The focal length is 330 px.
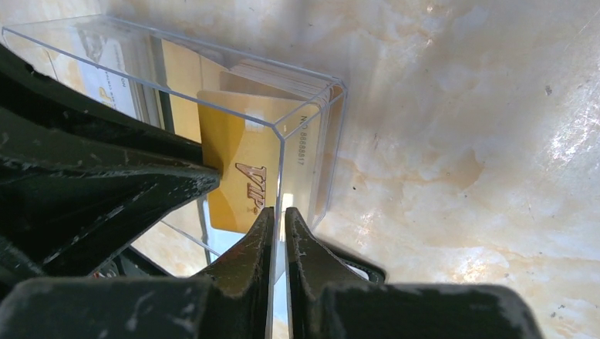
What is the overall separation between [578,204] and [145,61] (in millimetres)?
236

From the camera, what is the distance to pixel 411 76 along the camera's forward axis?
0.484ft

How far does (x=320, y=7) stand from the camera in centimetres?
15.2

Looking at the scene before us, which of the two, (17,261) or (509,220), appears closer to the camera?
(17,261)

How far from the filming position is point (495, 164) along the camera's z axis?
14.7cm

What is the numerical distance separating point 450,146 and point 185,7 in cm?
16.4

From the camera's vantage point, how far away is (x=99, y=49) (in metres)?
0.202

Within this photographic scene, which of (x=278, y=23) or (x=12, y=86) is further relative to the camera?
(x=278, y=23)

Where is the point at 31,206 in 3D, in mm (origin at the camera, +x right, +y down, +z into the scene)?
(-88, 12, 105)

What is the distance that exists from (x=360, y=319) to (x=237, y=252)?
6.5 centimetres

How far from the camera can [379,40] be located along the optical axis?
147mm

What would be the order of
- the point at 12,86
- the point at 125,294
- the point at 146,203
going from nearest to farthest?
the point at 125,294, the point at 12,86, the point at 146,203

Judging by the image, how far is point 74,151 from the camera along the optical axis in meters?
0.102

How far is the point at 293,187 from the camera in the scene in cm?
17.0

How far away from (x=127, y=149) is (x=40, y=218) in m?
0.037

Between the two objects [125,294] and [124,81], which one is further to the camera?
[124,81]

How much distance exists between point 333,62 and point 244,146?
0.059m

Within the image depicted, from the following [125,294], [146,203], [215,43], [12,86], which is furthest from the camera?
[215,43]

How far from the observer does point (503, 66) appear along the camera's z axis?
0.128 meters

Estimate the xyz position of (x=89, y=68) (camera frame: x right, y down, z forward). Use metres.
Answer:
(-0.144, -0.070, 0.222)

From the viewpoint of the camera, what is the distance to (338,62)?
0.161 metres

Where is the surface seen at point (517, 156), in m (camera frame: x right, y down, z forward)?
(0.091, -0.006, 0.141)

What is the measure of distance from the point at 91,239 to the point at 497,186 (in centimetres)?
17.3
